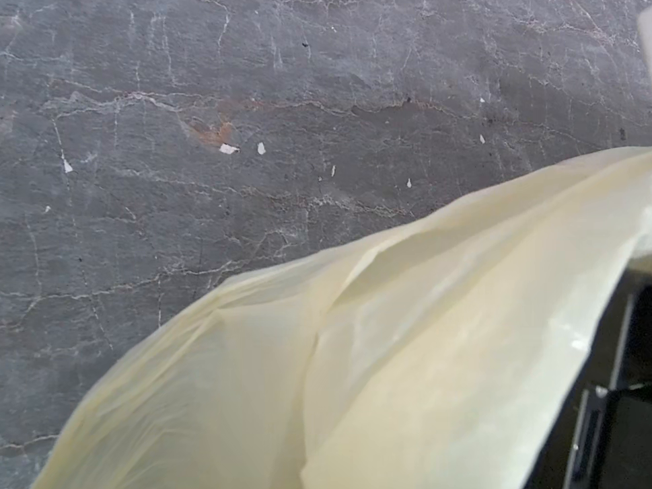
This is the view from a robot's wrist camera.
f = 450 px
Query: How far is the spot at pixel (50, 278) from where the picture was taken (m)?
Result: The picture puts the spot at pixel (50, 278) at a depth of 0.167 m.
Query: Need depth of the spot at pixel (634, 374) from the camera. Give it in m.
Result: Relative to the camera, the spot at pixel (634, 374) sits at a depth of 0.083 m.
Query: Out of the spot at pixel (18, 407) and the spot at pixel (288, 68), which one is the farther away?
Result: Between the spot at pixel (288, 68) and the spot at pixel (18, 407), the one that lies farther from the camera is the spot at pixel (288, 68).
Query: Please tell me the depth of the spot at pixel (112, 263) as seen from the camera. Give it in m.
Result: The distance from the camera to the spot at pixel (112, 263) is 0.174 m.
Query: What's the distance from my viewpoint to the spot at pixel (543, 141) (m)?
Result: From the lens, the spot at pixel (543, 141) is about 0.261 m away.
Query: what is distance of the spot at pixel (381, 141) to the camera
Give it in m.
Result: From where the picture was taken, the spot at pixel (381, 141) is about 0.225 m away.
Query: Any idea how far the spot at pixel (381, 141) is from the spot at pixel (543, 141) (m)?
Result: A straight line from the spot at pixel (381, 141) to the spot at pixel (543, 141) would be 0.109 m long.
